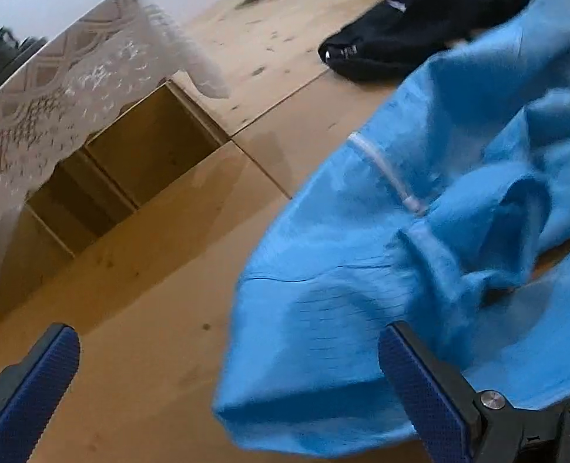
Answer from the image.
What depth would a depth sensor at the camera report for the spot at (354, 336) (cm)? A rough figure will do.
17
What depth would a depth sensor at the camera report for the spot at (247, 16) (cm)? A rough figure will do.
107
What depth would a depth sensor at the camera report for the spot at (457, 344) (cm)? A rough figure will do.
17
What depth would a depth sensor at the camera report for the spot at (155, 101) (cm)? A rough figure will do.
102
